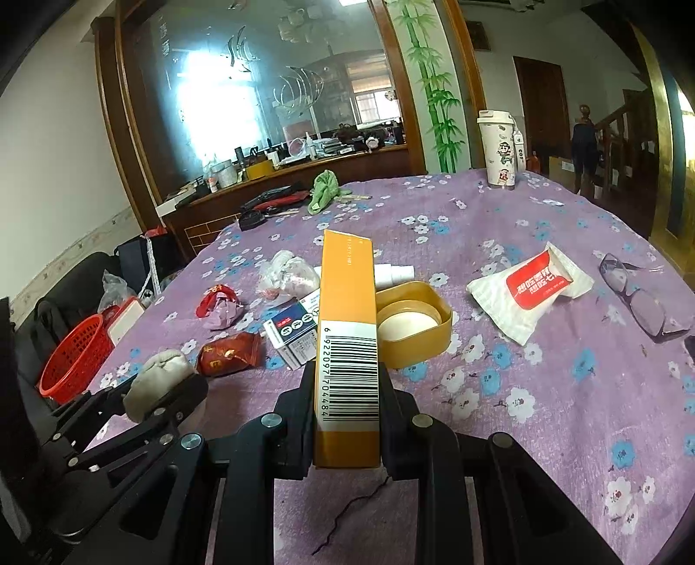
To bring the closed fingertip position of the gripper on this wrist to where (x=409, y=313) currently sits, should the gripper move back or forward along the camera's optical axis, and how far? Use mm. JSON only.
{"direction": "forward", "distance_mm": 100}

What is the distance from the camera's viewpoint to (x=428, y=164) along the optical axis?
0.920 m

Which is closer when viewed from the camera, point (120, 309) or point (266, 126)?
point (120, 309)

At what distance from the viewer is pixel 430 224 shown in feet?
1.314

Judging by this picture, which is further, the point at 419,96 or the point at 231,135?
the point at 231,135

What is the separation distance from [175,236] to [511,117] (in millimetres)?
1490

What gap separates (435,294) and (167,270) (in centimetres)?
135.9

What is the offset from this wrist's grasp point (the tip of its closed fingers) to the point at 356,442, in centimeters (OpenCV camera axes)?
(0.4, 1.3, -4.6)

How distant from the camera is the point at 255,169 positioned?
866 millimetres

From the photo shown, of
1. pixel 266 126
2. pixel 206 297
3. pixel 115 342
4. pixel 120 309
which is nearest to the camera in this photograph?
pixel 206 297

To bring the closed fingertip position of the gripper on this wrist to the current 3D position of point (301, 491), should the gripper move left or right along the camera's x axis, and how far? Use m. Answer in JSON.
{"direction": "left", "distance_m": 0.027}

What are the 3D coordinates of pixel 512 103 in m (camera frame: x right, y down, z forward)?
(2.586, -2.987, 2.586)

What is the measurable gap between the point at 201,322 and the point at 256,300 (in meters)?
0.081

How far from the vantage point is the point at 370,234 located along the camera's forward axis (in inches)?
16.15

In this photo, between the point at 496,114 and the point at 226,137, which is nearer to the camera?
the point at 496,114

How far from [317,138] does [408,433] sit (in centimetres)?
103.3

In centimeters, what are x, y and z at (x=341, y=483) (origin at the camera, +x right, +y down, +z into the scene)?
(-0.1, 11.0, 13.3)

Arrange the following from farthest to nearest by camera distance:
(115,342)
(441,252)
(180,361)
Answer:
(115,342) → (441,252) → (180,361)

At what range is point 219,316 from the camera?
0.907 ft

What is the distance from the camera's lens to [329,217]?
0.533 meters

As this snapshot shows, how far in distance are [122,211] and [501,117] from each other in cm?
197.8

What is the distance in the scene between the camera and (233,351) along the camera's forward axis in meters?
0.214

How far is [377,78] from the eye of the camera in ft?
2.447

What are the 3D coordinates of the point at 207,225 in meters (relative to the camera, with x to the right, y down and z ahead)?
(-0.623, -0.343, 1.081)

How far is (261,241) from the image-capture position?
1.672 feet

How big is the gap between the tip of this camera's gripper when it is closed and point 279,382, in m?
0.103

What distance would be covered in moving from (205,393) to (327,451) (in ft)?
0.359
